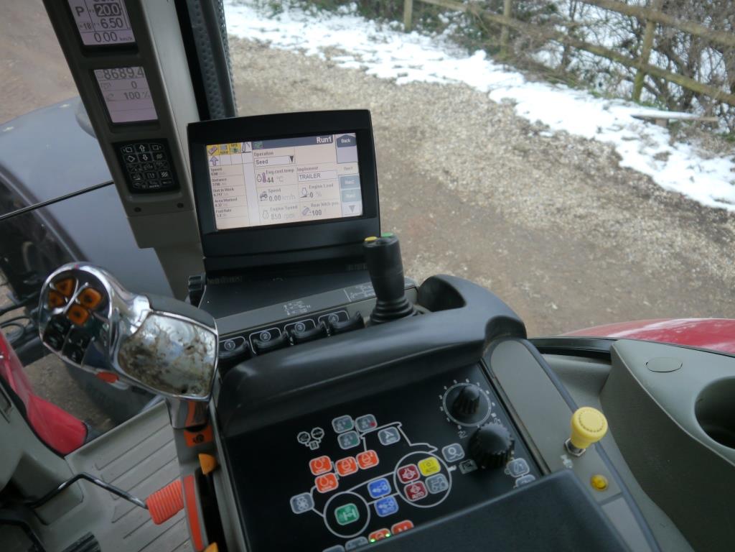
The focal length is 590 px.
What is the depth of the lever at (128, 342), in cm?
48.7
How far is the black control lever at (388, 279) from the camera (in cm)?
58.8
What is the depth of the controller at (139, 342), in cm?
48.7
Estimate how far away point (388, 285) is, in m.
0.56
